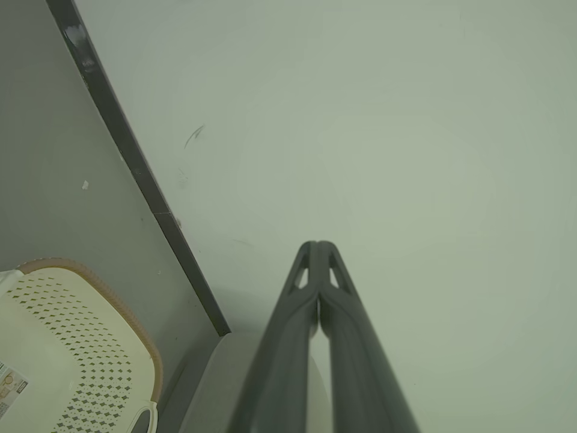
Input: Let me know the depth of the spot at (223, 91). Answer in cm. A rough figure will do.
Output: 48
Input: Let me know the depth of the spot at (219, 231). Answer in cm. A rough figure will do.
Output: 65
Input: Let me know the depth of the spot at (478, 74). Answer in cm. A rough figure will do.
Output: 38
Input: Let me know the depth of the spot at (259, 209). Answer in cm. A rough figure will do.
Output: 60
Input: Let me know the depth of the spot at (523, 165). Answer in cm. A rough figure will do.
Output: 43
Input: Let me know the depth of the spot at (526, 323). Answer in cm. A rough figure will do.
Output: 61
